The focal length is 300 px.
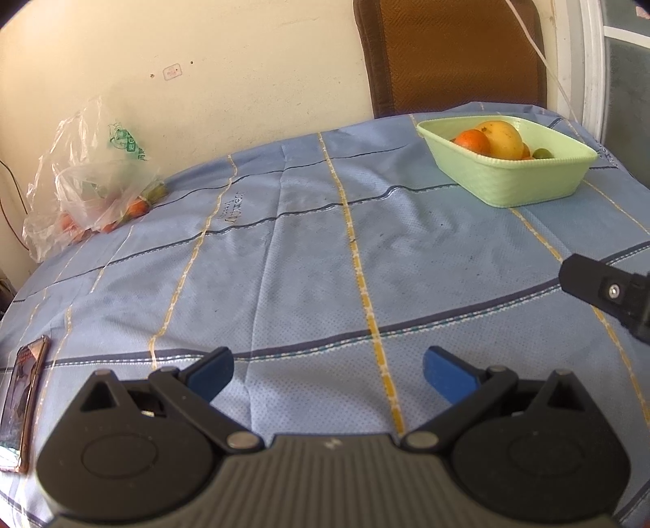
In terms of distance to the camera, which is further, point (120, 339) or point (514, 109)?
point (514, 109)

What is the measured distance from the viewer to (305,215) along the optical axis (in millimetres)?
297

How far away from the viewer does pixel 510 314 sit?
0.17 m

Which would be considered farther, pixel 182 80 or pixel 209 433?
pixel 182 80

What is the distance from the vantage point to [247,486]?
0.146 ft

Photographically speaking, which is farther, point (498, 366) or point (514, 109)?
point (514, 109)

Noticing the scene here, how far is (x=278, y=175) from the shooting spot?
1.326 feet

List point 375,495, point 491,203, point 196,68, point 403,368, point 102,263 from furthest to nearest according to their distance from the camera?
point 196,68 → point 102,263 → point 491,203 → point 403,368 → point 375,495

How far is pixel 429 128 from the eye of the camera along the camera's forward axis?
330 mm

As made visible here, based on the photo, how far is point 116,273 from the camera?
0.29 metres

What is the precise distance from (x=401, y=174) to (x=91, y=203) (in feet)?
1.54

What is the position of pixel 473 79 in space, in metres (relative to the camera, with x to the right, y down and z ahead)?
(0.254, -0.360, 0.415)

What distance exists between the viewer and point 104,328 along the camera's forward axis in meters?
0.22

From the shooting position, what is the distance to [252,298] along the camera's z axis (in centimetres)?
22.0

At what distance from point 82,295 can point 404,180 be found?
0.41 meters

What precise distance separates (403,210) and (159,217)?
13.79 inches

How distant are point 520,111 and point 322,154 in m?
0.40

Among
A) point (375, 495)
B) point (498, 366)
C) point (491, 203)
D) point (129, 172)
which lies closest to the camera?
point (375, 495)

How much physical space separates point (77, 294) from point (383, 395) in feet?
1.24

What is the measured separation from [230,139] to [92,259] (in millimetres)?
312

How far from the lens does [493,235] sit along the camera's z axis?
0.22 meters

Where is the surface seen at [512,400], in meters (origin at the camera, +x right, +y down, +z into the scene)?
(0.057, 0.039, 0.079)

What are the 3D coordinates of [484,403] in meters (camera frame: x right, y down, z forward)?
(0.041, 0.034, 0.070)
